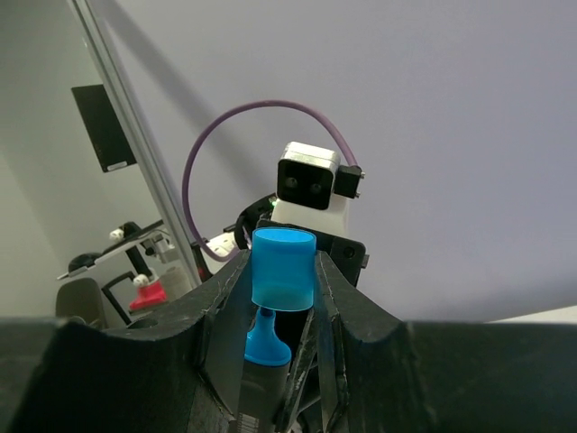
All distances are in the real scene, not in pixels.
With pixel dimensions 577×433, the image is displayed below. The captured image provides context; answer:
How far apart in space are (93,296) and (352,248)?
298.0cm

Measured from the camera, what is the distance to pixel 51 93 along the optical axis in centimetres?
222.7

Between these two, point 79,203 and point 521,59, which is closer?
point 521,59

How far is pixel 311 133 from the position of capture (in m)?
0.699

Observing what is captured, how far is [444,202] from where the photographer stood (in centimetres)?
68.9

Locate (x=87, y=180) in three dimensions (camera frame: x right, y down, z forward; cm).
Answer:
(-139.7, -22.1, 235.1)

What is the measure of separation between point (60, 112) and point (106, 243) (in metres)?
0.902

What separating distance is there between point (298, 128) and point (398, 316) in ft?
1.481

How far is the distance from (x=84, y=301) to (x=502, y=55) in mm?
3065

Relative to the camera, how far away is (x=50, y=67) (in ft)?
7.146

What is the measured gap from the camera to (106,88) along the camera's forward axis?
0.742 m

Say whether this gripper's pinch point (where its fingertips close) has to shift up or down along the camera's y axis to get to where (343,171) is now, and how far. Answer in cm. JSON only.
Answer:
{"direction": "up", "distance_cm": 4.9}

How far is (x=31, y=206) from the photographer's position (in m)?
2.501

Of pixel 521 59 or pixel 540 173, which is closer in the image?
pixel 521 59

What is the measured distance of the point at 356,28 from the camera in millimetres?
631

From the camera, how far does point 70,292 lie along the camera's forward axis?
2728mm

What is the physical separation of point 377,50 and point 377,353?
685mm

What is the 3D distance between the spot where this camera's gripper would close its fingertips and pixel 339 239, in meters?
0.099

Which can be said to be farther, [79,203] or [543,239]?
[79,203]

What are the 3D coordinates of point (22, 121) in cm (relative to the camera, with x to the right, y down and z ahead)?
(-181.7, -61.5, 232.4)

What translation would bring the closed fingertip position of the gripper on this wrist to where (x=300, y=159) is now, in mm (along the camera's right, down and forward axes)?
(9, -57, 100)

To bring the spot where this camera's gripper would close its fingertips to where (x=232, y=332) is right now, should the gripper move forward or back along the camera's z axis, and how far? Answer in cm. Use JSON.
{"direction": "back", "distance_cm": 5.6}

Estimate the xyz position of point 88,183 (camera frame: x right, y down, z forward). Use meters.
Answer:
(-1.394, -0.203, 2.356)

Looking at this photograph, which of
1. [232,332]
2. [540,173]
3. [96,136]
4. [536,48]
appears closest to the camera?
[232,332]

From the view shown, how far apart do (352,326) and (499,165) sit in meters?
0.701

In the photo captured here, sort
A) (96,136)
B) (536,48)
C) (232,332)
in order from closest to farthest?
(232,332), (536,48), (96,136)

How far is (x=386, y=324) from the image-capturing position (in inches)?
2.91
